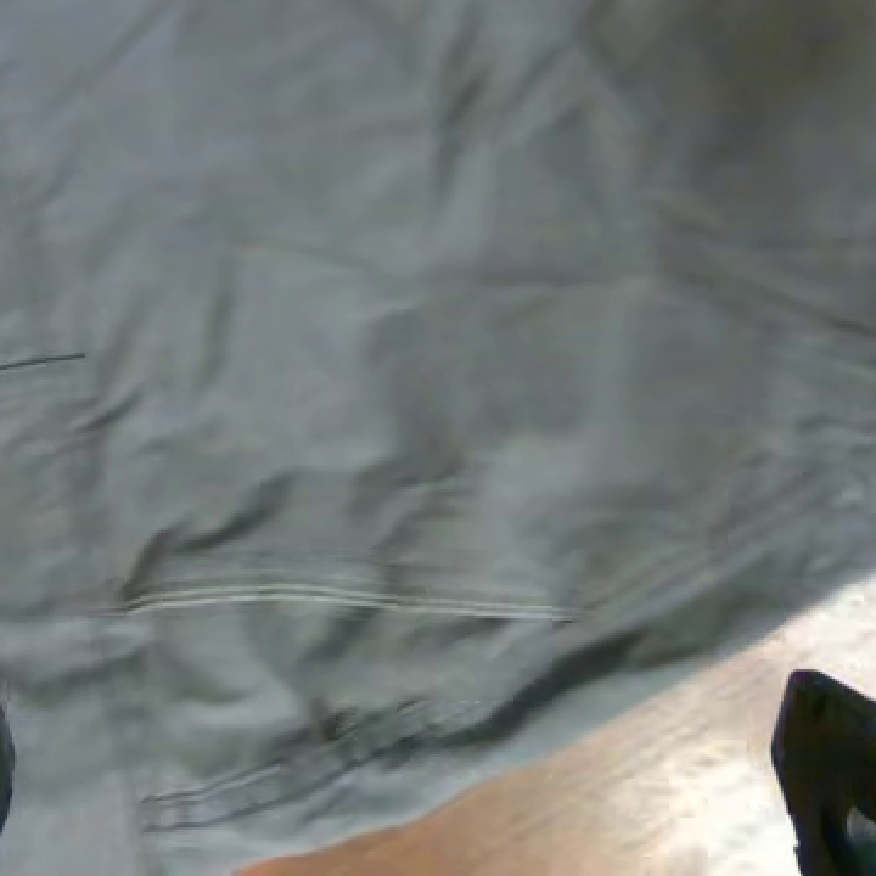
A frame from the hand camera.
How far in the gripper's pointing direction does the cloth seen at (463, 332) lie beyond the fingertips? [metres] -> 0.17
How far do the fingertips need to slide left or right to match up with the cloth seen at (463, 332)? [metres] Count right as positive. -> 0.02
